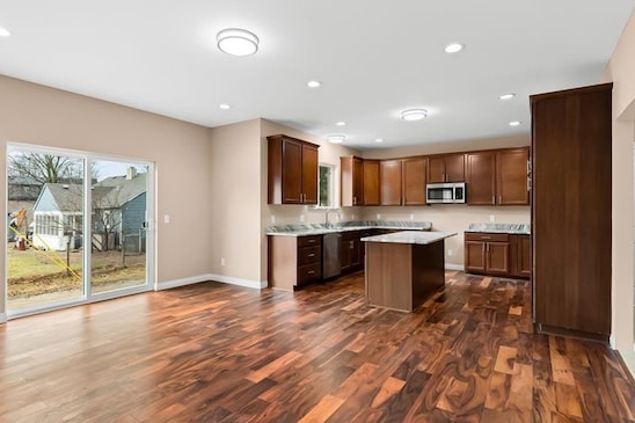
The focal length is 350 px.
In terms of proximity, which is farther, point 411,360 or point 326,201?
point 326,201

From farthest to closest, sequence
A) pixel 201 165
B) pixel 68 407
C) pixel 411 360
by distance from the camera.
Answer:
pixel 201 165 → pixel 411 360 → pixel 68 407

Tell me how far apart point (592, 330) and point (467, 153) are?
4335 mm

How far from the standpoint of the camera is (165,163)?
17.6ft

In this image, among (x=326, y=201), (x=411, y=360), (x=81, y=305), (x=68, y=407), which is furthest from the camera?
(x=326, y=201)

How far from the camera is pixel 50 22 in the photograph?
2.62 m

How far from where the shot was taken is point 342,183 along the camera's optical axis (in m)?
7.67

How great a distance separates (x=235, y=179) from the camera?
577 cm

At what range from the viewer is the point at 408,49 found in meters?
3.17

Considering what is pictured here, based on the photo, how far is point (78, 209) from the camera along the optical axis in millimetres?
4490

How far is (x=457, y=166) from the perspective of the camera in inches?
280

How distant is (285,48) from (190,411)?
2.92 m

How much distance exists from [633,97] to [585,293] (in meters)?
1.77

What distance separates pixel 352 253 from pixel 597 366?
14.3 ft

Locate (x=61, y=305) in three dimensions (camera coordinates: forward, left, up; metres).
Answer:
(4.27, 3.23, -1.18)

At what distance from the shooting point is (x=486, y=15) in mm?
2632

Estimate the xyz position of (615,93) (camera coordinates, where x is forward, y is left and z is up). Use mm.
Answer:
(3098, -2571, 1023)

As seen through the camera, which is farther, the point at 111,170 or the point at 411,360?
the point at 111,170

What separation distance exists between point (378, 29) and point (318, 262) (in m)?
3.86

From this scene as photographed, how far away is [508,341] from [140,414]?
124 inches

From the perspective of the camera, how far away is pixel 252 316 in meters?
4.03

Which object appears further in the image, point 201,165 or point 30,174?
point 201,165

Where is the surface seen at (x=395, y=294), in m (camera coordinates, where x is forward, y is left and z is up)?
(4.36, -0.96, -1.03)
